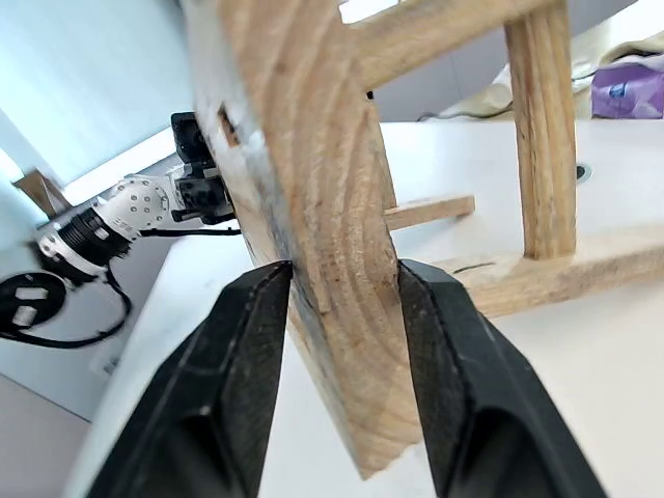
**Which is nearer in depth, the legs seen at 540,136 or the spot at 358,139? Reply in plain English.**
Should be the spot at 358,139.

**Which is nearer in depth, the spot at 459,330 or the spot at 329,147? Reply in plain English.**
Should be the spot at 459,330.

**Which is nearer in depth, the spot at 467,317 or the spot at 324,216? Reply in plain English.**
Should be the spot at 467,317.

